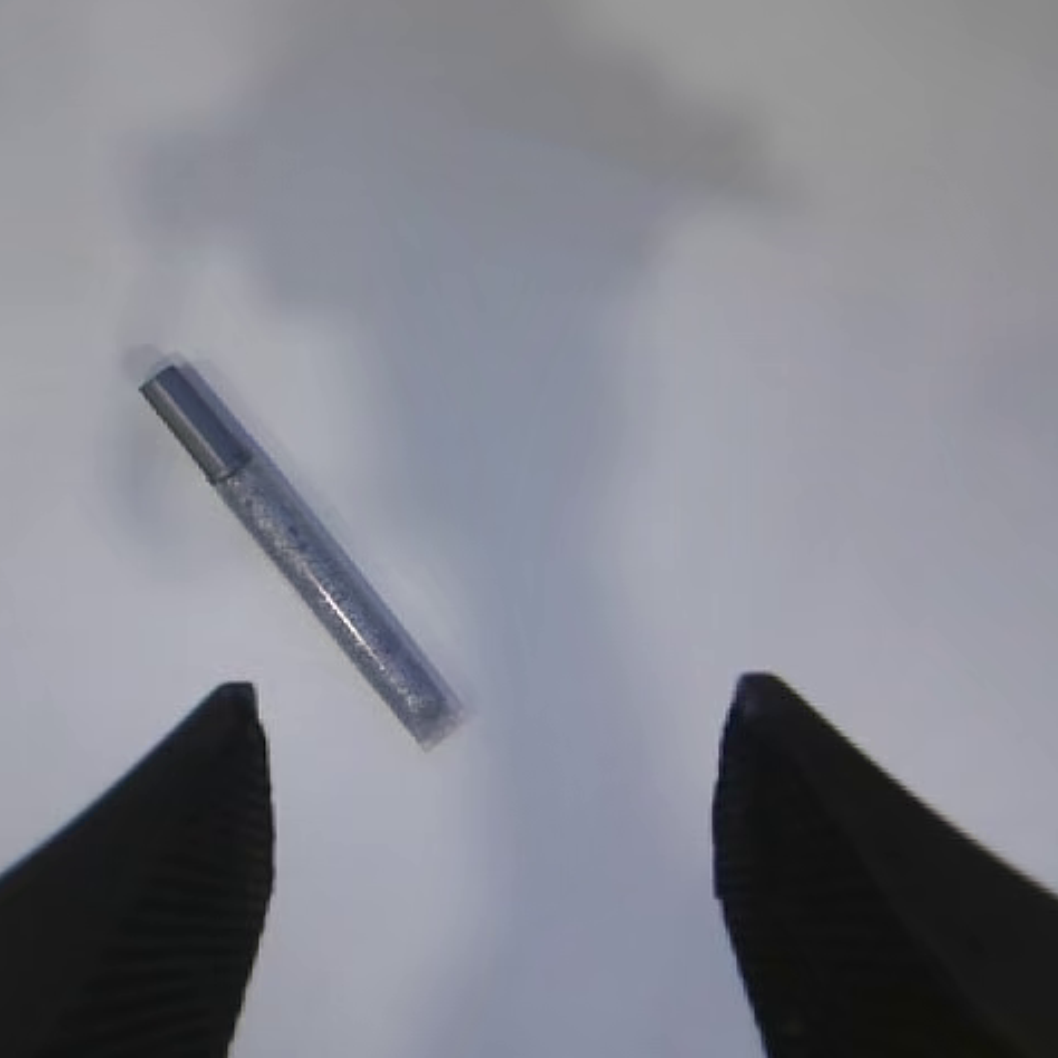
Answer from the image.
Query: Determine the length of the silver glitter glue tube. Round it. Reply in plain English.
Result: About 0.13 m.
Query: Estimate depth: the silver glitter glue tube. Round it. Reply in plain English.
Result: About 0.30 m.
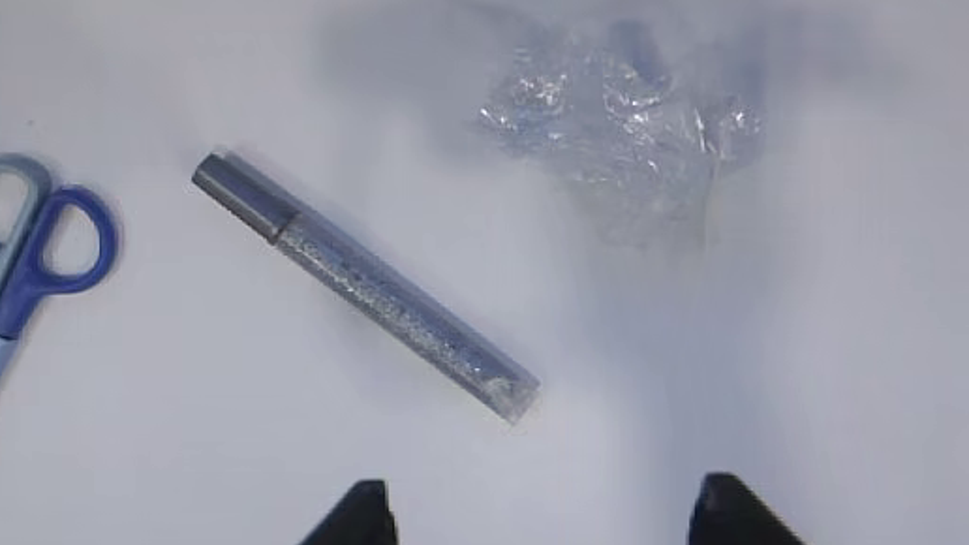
Query: Determine the length of the silver pen. Round it. Reply in plain English.
Result: About 0.13 m.
Query: Estimate depth: the silver pen. Round it. Reply in plain English.
Result: About 0.30 m.
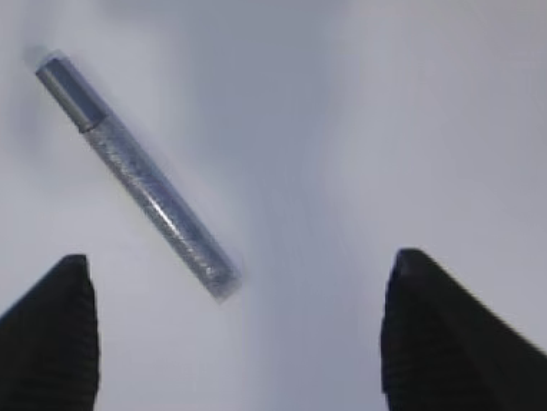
Query: Estimate depth: the silver glitter glue tube. Round it. Reply in plain English.
Result: About 0.30 m.
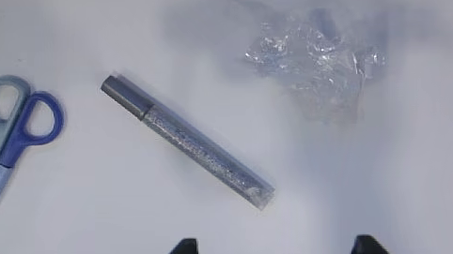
Query: Estimate depth: the blue scissors. Round it. Reply in plain English.
Result: About 0.30 m.
